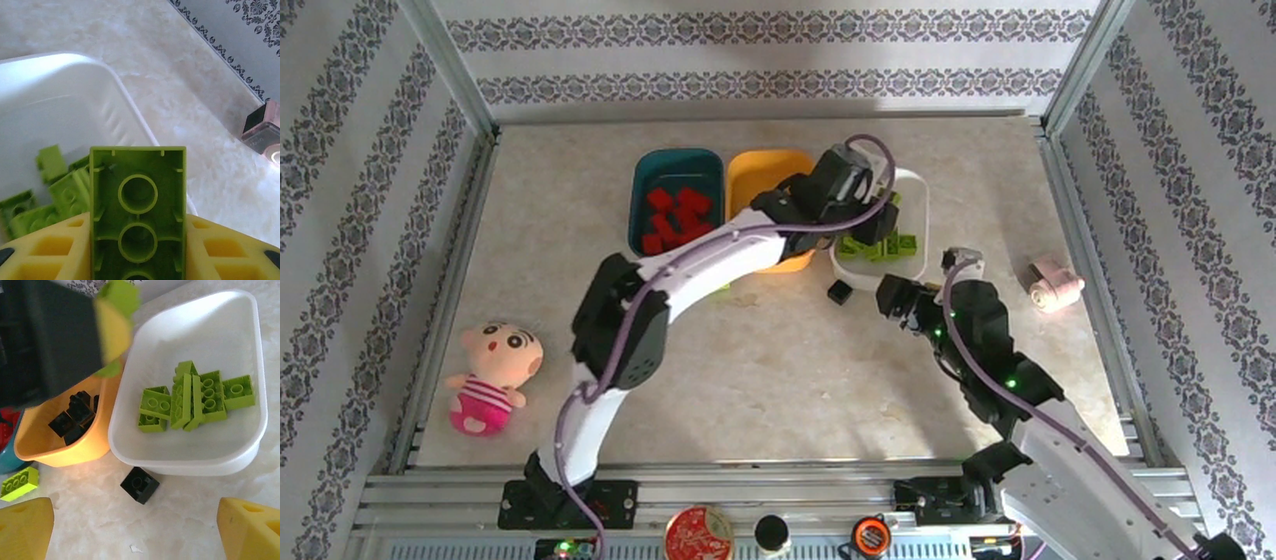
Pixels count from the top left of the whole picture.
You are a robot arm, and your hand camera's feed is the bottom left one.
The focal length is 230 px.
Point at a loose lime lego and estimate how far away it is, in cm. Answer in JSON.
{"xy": [18, 483], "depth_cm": 36.9}
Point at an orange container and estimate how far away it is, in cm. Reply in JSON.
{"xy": [64, 449], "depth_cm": 28.4}
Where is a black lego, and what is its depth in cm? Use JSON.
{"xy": [139, 484], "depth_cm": 26.1}
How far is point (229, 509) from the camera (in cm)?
8.3
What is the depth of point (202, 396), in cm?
27.1
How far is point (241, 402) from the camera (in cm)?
25.1
